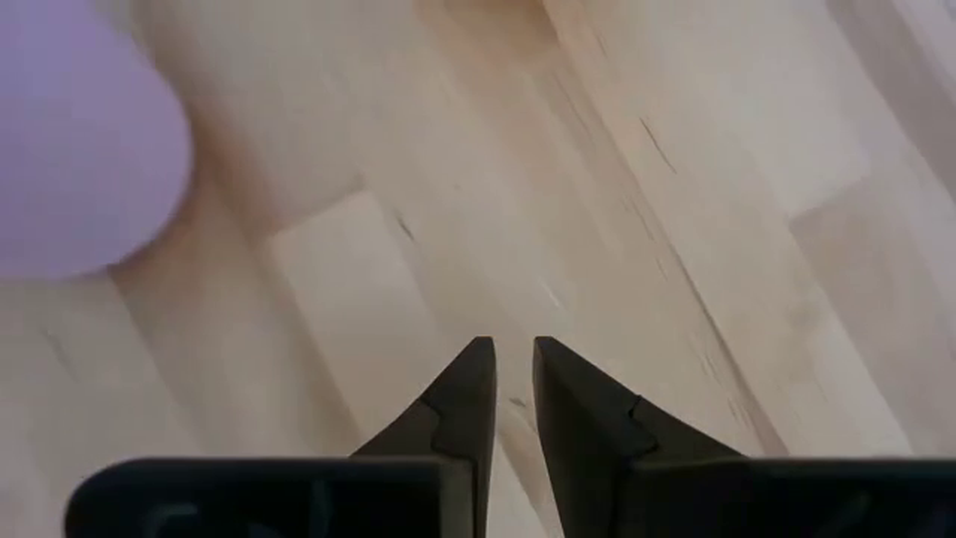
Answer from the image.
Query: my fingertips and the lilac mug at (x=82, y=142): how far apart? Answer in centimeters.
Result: about 16.4 centimeters
